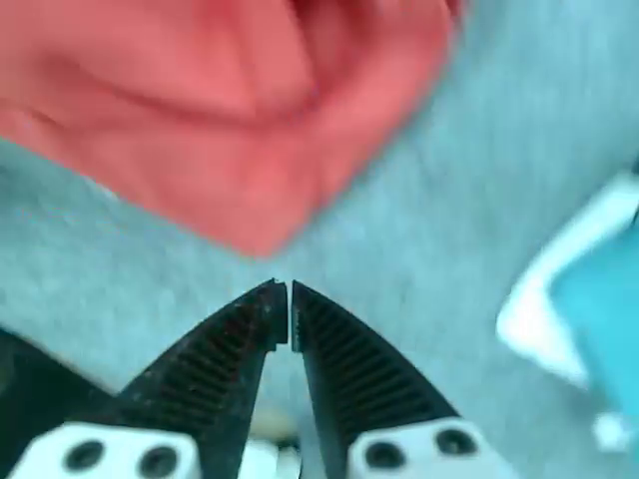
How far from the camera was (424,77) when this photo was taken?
167mm

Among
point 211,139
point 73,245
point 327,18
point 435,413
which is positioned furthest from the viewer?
point 73,245

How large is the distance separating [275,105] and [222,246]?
7.5cm

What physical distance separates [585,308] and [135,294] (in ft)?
0.682

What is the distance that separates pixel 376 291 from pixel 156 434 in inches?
6.32

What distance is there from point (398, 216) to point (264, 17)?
0.325 ft

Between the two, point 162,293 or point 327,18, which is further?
point 162,293

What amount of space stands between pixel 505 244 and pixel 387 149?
0.073m

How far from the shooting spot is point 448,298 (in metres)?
0.226

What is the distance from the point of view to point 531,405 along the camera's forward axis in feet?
0.849

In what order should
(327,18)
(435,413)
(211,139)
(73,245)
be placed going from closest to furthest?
1. (435,413)
2. (327,18)
3. (211,139)
4. (73,245)

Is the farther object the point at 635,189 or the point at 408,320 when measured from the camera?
the point at 408,320

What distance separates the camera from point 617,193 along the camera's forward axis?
18.3 cm

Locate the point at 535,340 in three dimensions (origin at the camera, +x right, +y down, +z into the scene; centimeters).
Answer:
(10.0, 4.8, 20.5)

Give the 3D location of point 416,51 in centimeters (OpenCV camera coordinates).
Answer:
(3.7, -6.5, 16.2)

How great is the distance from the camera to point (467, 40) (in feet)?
0.552

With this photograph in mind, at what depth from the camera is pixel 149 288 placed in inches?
9.22

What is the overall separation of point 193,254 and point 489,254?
0.141m

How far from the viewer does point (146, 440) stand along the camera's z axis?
0.075 meters

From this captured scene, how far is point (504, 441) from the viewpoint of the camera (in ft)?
0.902

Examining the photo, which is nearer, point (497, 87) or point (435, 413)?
point (435, 413)

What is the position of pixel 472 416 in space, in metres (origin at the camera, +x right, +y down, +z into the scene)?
(0.093, 0.106, 0.266)

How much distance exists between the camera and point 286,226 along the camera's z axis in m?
0.204
